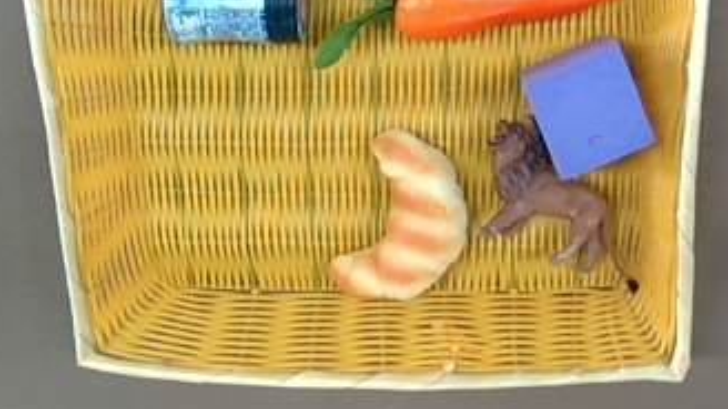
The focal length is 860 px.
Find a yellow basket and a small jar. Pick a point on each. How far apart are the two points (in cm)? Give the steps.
Yellow basket: at (211, 165), depth ≈ 57.4 cm
Small jar: at (211, 3), depth ≈ 49.8 cm
Offset across the image ≈ 9.8 cm
Depth offset = 57.4 − 49.8 = 7.6 cm
Total distance = √(offset across the image² + depth offset²) = √(9.8² + 7.6²) = 12.4 cm
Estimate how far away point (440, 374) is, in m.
0.536
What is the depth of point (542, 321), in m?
0.562
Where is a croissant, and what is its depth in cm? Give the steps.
Pixel: (425, 238)
Edges: (382, 297), (434, 148)
Span in the image = √((434 − 382)² + (297 − 148)²) = 158 px
Actual span ≈ 10.3 cm
Depth = focal length × actual span ÷ span in the image = 860 × 10.3 ÷ 158 = 56.1 cm
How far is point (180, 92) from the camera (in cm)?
56.3
